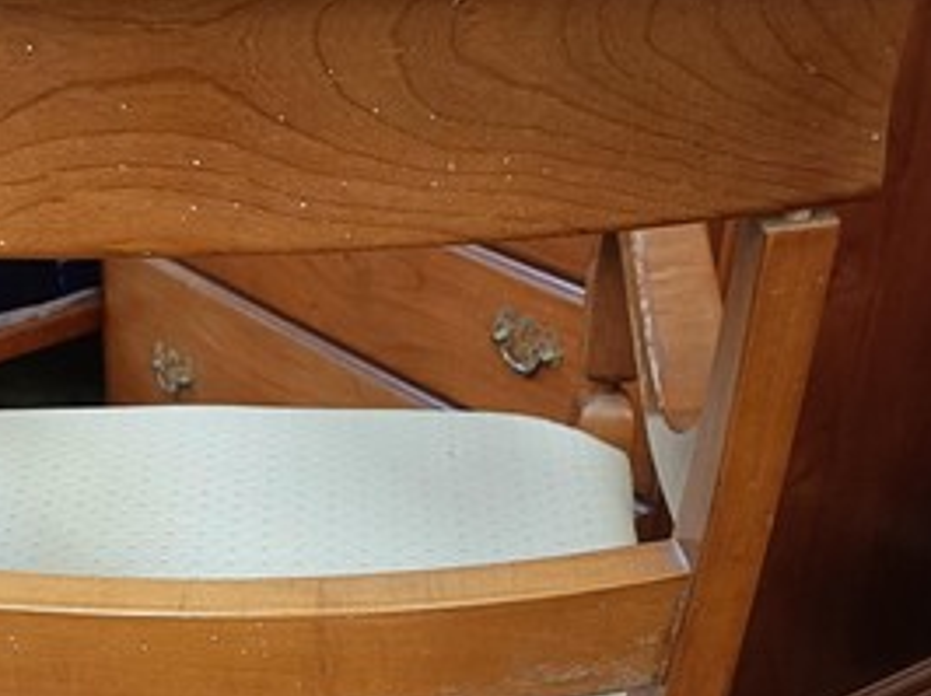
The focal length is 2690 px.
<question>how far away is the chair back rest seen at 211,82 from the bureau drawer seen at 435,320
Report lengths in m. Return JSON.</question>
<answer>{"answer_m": 0.92}</answer>
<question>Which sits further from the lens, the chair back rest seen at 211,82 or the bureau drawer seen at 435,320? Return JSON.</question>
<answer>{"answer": "bureau drawer"}</answer>
